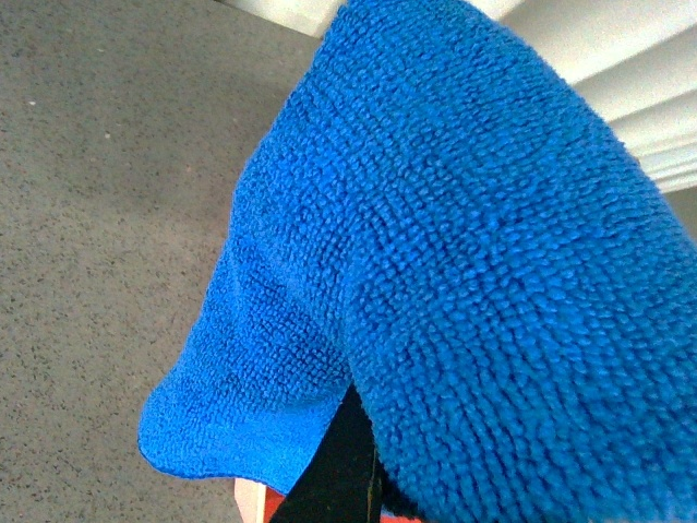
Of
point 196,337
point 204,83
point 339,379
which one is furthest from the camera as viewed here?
point 204,83

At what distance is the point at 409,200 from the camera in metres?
0.07

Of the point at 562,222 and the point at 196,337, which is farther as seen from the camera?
the point at 196,337

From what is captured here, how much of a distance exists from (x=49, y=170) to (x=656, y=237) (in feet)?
1.35

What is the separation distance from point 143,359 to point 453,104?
35.8 centimetres

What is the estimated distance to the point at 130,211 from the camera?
372mm

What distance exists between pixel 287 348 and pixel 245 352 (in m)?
0.01

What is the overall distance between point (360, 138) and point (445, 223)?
22 mm

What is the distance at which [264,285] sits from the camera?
9.5cm

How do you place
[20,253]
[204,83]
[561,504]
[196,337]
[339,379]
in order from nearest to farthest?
[561,504]
[339,379]
[196,337]
[20,253]
[204,83]

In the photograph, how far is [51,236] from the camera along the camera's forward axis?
1.123ft

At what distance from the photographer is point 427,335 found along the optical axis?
0.06 metres

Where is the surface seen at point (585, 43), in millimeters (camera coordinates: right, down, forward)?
(239, -220, 437)

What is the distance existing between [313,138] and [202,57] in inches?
16.29

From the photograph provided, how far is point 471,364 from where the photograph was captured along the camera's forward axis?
61 mm

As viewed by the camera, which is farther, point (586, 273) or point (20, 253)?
point (20, 253)

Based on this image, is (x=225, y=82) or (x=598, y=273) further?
(x=225, y=82)

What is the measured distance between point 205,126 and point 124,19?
11.7 centimetres

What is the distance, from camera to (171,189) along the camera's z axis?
391 millimetres

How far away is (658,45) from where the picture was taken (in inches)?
16.46

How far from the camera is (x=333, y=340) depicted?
8.1 centimetres

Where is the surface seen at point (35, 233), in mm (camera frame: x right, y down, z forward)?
(-245, -22, 337)

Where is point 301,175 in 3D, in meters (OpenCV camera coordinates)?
(-0.009, -0.016, 0.080)
